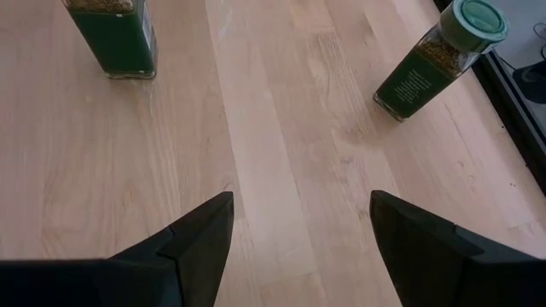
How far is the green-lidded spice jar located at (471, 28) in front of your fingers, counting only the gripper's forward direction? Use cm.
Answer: 10.9
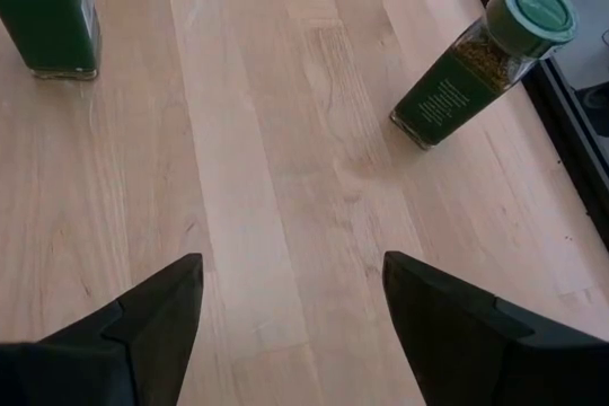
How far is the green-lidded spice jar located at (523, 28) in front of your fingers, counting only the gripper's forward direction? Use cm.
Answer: 10.5
